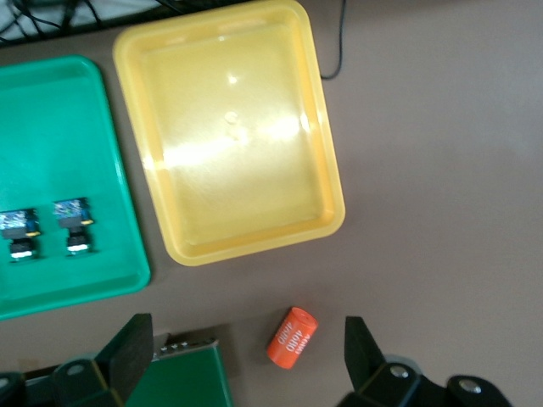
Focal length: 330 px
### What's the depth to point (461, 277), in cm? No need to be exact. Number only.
54

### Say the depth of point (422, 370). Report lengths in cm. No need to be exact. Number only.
55

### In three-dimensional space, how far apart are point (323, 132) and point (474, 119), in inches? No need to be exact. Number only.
10

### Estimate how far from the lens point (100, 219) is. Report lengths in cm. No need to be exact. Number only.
48

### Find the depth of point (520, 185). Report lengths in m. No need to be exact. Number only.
0.52

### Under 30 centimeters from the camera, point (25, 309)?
no

